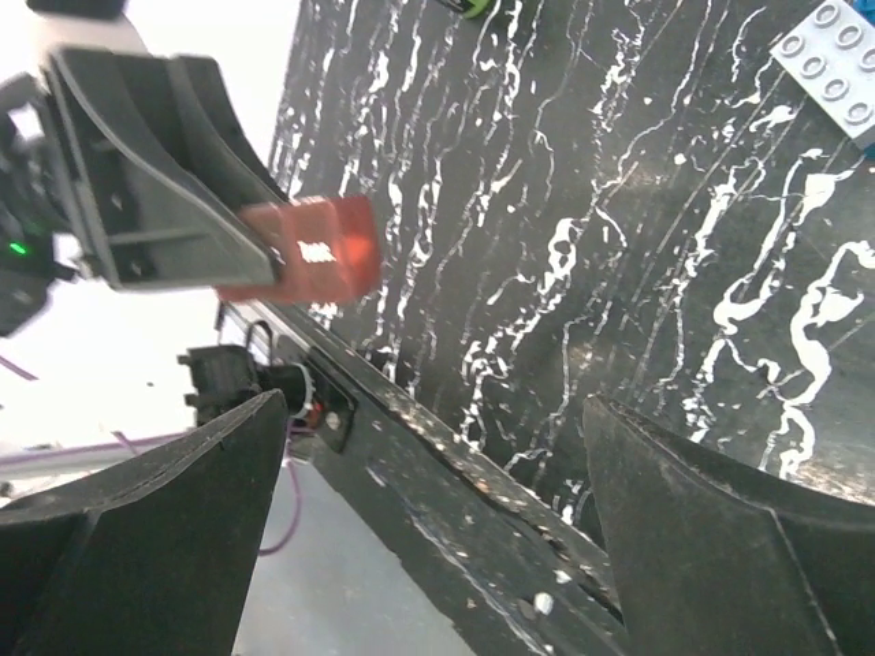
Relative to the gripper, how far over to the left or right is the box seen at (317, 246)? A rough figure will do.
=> 4 centimetres left, roughly.
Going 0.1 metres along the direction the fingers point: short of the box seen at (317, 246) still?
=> No
